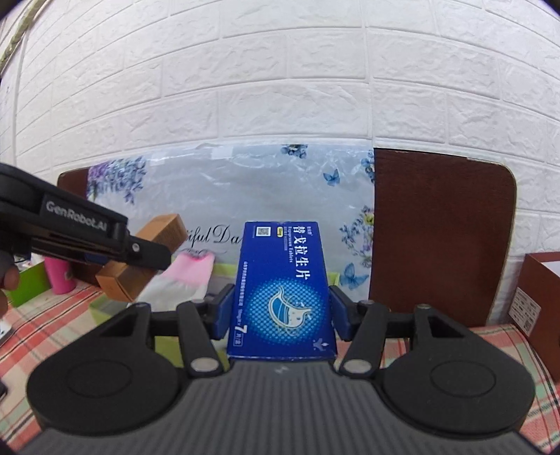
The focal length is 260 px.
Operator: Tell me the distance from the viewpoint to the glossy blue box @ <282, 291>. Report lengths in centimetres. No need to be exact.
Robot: 13cm, roughly.
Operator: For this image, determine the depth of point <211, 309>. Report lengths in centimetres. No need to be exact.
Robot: Looks like 10cm.
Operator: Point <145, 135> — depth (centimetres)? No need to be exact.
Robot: Maybe 36cm.
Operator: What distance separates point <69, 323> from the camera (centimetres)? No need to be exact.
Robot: Looks like 32cm.
